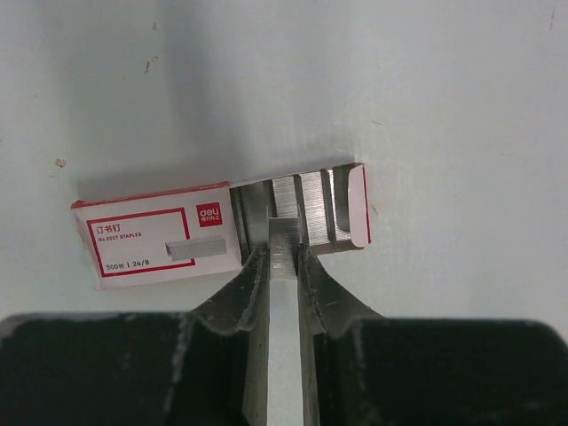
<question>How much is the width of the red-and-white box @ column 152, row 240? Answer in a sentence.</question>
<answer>It measures about 4 centimetres.</answer>
